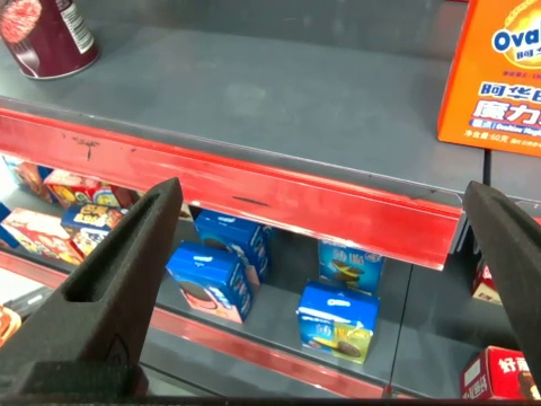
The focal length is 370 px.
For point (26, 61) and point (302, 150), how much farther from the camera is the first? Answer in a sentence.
The front-to-back separation from point (302, 150) back to point (26, 61) is 80 mm.
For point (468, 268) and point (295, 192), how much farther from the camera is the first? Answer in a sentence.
The front-to-back separation from point (295, 192) back to point (468, 268) is 361 mm.
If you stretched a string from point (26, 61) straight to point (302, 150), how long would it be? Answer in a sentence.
From point (26, 61) to point (302, 150) it is 249 mm.
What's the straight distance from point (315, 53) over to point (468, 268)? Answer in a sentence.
The estimated distance from point (468, 268) to point (315, 53) is 474 mm.
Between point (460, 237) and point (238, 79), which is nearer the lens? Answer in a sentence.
Weighing point (238, 79) against point (460, 237) for camera distance, the nearer is point (460, 237).
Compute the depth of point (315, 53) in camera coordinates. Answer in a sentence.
The estimated depth of point (315, 53) from the camera is 314 mm.
